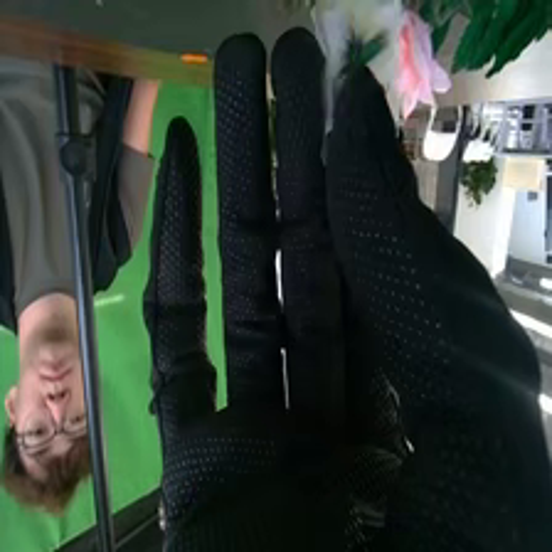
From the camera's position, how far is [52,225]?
62.6 cm

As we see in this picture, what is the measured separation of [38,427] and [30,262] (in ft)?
0.68

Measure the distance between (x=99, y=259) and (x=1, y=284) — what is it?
0.18 meters

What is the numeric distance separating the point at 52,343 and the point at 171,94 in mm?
752

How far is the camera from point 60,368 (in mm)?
624

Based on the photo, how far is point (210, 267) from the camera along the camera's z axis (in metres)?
1.37

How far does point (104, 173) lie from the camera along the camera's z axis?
0.68 meters

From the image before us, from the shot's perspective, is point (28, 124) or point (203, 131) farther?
point (203, 131)

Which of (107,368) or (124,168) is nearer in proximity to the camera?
(124,168)

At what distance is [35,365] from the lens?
0.61 meters

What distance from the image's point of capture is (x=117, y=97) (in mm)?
676

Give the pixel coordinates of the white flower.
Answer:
(368, 18)

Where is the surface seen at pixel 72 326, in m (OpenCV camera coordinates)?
(-0.487, 0.069, 0.652)

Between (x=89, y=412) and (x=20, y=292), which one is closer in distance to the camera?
(x=89, y=412)

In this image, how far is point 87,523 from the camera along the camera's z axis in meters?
1.22

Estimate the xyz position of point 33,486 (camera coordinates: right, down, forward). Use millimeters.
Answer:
(-550, 268, 619)

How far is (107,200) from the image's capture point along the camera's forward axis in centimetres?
69.0

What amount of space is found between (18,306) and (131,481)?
82.5 centimetres
